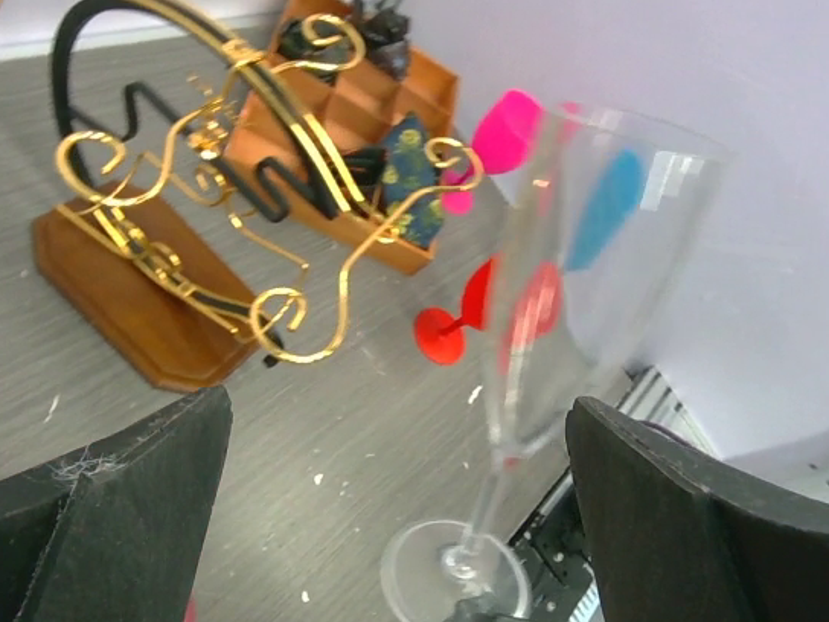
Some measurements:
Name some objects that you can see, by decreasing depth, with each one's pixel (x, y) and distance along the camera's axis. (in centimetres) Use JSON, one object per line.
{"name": "red plastic goblet", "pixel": [439, 336], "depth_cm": 73.1}
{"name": "blue patterned pouch", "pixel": [407, 169], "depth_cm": 72.1}
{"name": "pink plastic goblet", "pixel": [503, 139], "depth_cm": 71.5}
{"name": "brown wooden base", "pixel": [171, 343], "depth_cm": 54.0}

